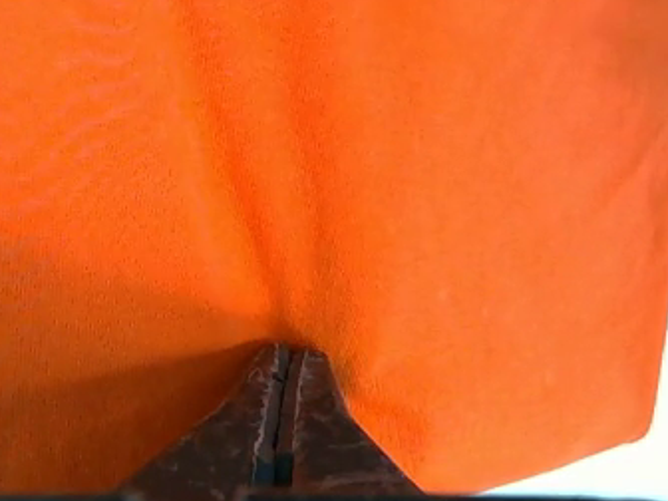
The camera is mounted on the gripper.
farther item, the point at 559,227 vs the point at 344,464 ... point at 559,227
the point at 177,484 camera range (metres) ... 0.082
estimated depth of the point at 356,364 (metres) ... 0.154
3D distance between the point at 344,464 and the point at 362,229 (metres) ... 0.068
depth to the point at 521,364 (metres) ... 0.189
